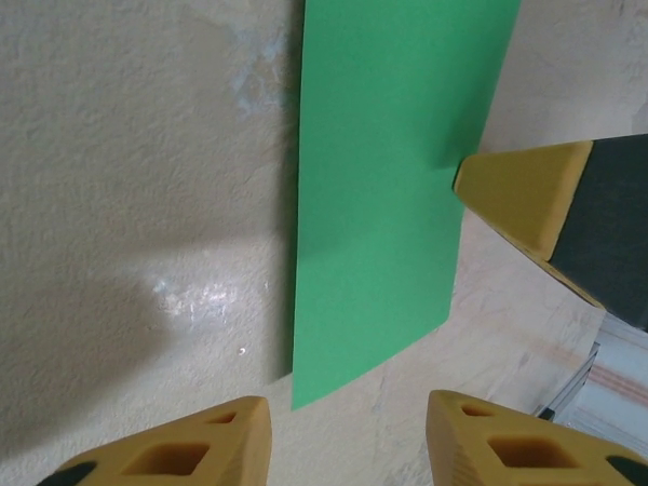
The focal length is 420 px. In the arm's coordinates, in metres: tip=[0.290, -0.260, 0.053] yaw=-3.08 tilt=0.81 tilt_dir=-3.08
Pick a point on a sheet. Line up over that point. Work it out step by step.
Sheet: pixel (389, 184)
Where the gripper would land: (246, 338)
Offset right in the image ≈ 0.057 m
Offset up in the image ≈ 0.033 m
Image right, in the arm's axes = (cos(yaw), sin(yaw)) = (cos(-3.08), sin(-3.08)) = (-0.998, -0.062)
Image up, in the arm's axes = (-sin(yaw), cos(yaw)) = (0.062, -0.998)
Move = offset right × image right + offset up × image up = 0.057 × (-0.998, -0.062) + 0.033 × (0.062, -0.998) = (-0.055, -0.036) m
New position = tip + move = (0.290, -0.260) + (-0.055, -0.036) = (0.235, -0.296) m
Length of the move = √((-0.055)² + (-0.036)²) = 0.066 m
Already lined up (within 0.02 m)? 0.066 ≥ 0.02, so no
